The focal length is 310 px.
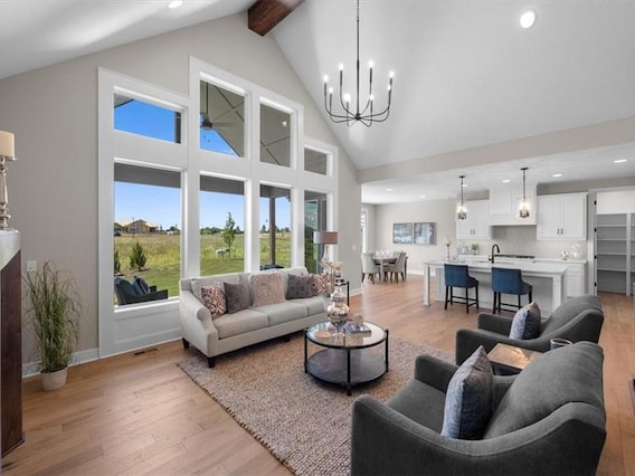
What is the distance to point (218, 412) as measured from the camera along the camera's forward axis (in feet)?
8.27

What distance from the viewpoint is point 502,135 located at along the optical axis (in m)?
4.86

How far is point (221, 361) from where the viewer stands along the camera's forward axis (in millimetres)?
3470

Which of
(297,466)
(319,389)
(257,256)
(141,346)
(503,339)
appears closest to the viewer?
(297,466)

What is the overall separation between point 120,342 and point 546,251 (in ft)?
28.7

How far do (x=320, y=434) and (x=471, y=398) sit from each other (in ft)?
4.38

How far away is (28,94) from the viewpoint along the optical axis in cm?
323

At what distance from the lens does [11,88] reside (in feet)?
10.3

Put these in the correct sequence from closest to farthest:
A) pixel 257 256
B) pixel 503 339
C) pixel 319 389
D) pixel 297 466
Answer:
pixel 297 466, pixel 503 339, pixel 319 389, pixel 257 256

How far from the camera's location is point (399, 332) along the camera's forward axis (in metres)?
4.39

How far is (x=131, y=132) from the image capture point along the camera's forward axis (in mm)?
3924

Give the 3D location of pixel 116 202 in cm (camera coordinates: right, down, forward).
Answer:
(-245, -43, 393)

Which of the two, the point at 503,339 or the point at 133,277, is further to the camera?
the point at 133,277

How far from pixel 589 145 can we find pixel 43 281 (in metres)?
6.77

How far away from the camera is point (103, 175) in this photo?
3663mm

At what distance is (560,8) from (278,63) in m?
4.03

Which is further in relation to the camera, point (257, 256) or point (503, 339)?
point (257, 256)

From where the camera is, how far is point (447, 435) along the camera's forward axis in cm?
129

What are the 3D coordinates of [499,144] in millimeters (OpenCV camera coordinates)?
(2994, -1534, 5001)

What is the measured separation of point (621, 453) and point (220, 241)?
4751mm

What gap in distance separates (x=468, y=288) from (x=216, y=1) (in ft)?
19.8

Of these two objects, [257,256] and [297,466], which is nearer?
[297,466]

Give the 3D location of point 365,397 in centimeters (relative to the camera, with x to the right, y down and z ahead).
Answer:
(21, 71, 138)
